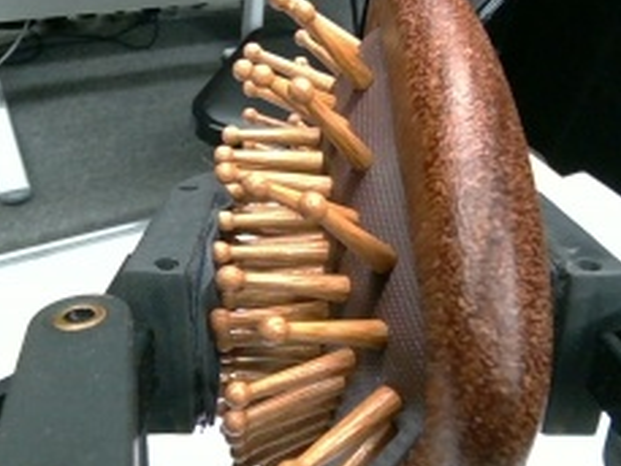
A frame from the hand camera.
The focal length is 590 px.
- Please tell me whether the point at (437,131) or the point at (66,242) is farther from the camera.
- The point at (66,242)
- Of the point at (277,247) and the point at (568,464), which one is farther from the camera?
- The point at (568,464)
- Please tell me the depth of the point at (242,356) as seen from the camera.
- About 3.5 in
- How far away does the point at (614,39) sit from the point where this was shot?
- About 46.0 in
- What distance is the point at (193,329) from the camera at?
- About 3.3 in
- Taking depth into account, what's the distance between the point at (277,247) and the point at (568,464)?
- About 13.1 in
